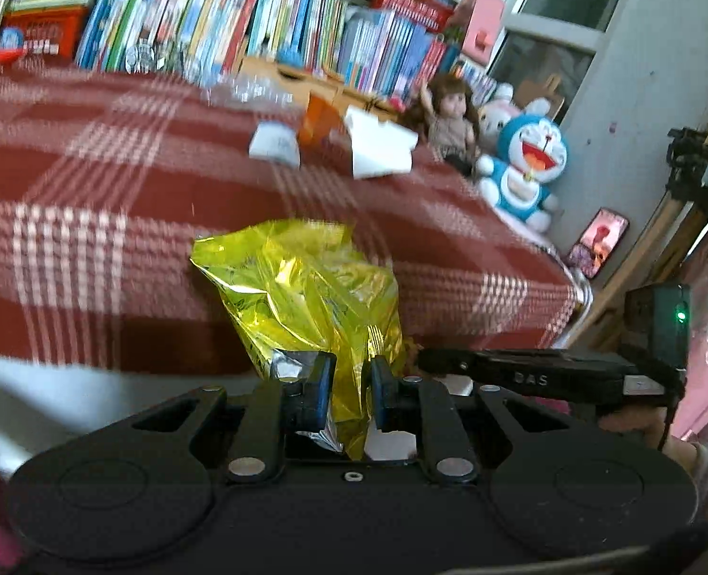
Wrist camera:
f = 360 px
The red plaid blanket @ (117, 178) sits 22.1 cm from the camera.
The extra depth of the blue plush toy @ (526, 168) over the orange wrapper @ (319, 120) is 23.6 cm.
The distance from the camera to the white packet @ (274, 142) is 40.7 cm.
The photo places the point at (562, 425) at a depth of 6.9 cm.
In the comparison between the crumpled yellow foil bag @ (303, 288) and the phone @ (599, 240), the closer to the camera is the crumpled yellow foil bag.
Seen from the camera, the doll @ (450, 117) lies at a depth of 76.0 cm.
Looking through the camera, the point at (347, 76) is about 74.0 cm away.
